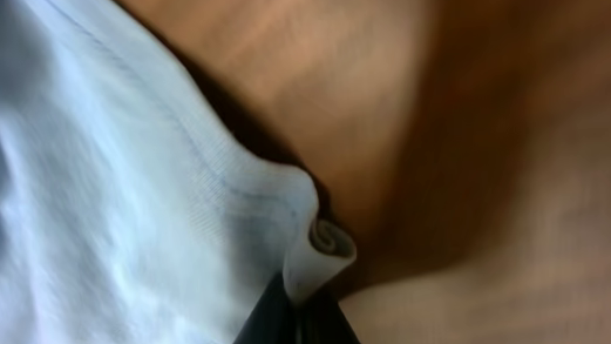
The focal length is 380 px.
The scene depth at the surface at (294,220) is 9.1 cm.
The z-distance from the camera to the surface at (264,9) is 7.1 cm.
Seen from the camera, the surface at (243,168) lies at a depth of 8.8 cm.
